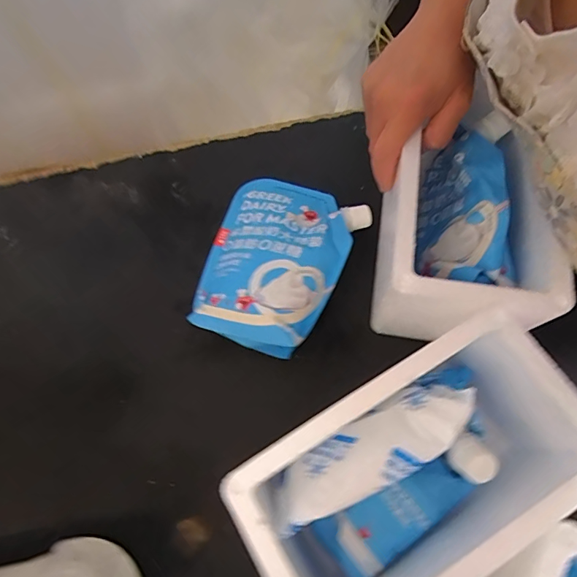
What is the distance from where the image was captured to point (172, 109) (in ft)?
2.143

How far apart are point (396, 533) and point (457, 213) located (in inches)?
10.53

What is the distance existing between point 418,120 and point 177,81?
1.444ft

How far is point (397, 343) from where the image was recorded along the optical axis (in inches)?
16.51

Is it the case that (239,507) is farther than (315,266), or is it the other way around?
(315,266)

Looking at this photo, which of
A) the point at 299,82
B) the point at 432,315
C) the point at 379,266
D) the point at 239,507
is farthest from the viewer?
the point at 299,82

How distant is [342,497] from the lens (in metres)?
0.269

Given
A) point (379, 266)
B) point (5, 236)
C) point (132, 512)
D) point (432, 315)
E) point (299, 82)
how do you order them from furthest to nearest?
point (299, 82)
point (5, 236)
point (379, 266)
point (132, 512)
point (432, 315)

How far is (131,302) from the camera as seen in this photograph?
458 mm

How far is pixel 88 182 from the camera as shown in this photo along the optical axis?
0.501m

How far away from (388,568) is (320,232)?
28.9 cm

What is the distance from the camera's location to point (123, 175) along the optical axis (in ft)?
1.654

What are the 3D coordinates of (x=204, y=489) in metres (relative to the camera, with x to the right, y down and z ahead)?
(-0.077, 0.186, 0.390)

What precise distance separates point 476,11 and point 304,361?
0.323 meters

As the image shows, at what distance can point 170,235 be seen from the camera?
0.477 meters

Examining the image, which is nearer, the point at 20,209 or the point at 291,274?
the point at 291,274

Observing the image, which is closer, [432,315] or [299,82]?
[432,315]

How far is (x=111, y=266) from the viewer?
0.474 metres

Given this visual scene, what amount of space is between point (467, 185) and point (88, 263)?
1.325 feet

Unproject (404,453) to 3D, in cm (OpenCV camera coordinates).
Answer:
(7.5, 10.7, 27.3)

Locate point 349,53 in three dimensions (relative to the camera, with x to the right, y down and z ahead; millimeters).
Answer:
(98, -377, 677)

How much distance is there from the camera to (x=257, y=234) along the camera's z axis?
1.425 ft

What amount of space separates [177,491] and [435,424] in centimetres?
24.9
